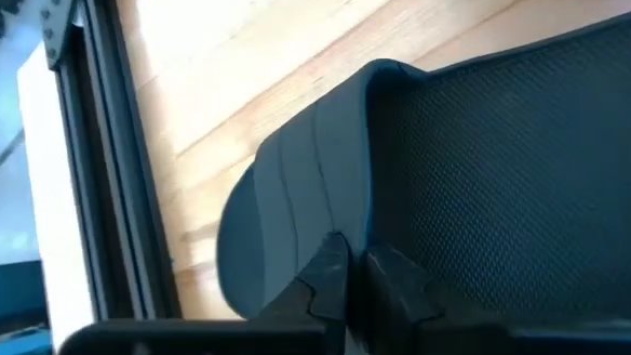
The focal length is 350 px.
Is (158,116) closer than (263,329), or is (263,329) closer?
(263,329)

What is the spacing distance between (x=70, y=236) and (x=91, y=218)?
0.116ft

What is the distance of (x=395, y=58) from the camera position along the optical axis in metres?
0.16

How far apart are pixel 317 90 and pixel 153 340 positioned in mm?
159

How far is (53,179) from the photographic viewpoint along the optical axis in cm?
27.7

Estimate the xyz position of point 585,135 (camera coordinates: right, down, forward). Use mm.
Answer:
(75, -12, 98)

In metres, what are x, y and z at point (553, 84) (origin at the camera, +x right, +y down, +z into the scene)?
(0.069, -0.027, 0.102)

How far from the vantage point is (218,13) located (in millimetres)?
216

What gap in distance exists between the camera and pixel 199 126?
22.0cm

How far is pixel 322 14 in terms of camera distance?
7.19 inches

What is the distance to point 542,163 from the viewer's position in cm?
10.0

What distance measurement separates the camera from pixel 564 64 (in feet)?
0.33

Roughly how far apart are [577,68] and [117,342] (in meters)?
0.12

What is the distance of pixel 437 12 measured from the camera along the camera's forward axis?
15.6cm

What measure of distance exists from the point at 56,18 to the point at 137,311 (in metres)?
0.24

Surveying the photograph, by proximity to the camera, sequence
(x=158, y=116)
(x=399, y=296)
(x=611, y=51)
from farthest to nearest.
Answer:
1. (x=158, y=116)
2. (x=611, y=51)
3. (x=399, y=296)

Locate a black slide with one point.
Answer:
[469, 174]

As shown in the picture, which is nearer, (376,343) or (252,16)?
(376,343)
